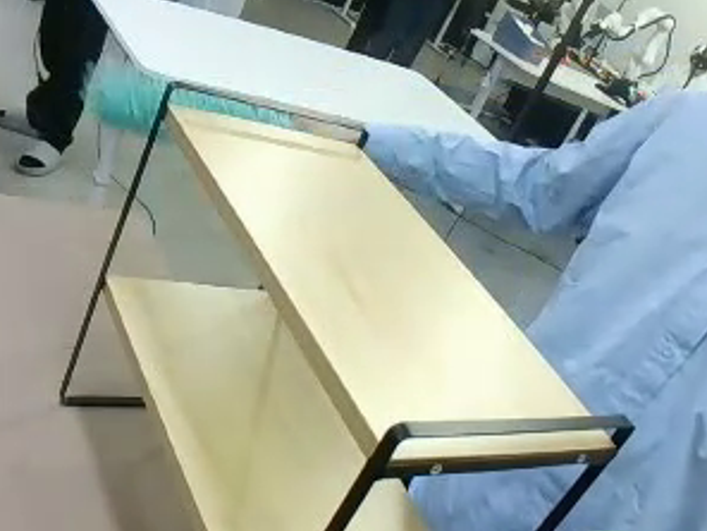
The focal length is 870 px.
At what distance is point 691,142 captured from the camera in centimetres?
70.9

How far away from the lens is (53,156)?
109.50 inches

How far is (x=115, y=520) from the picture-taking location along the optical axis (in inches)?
27.85

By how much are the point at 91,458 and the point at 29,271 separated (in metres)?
0.282

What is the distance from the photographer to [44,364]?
0.833 meters

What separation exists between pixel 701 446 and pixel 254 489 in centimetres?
33.6

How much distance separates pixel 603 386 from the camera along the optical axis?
2.212ft

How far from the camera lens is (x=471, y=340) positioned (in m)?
0.622

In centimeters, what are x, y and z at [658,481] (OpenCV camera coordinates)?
(23.8, 16.4, 63.6)

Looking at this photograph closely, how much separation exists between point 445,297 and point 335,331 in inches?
5.30

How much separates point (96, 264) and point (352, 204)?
40.0cm

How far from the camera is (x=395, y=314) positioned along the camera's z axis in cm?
60.9

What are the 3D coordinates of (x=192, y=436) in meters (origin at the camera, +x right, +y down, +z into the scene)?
(-0.123, 0.131, 0.651)

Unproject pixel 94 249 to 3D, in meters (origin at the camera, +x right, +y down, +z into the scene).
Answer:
(-0.312, -0.020, 1.022)

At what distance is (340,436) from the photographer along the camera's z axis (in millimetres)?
676

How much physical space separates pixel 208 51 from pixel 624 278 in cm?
135.4

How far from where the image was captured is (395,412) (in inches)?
20.01

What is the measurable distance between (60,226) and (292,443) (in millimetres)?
534
